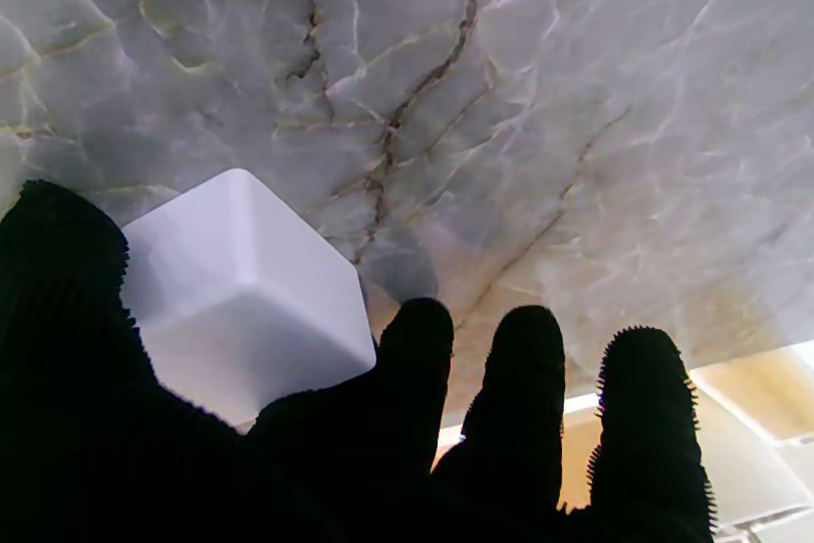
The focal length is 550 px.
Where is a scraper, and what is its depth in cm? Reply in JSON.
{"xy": [240, 294], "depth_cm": 10.5}
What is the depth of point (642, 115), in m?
0.13
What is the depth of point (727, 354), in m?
0.30
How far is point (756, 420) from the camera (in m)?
0.28
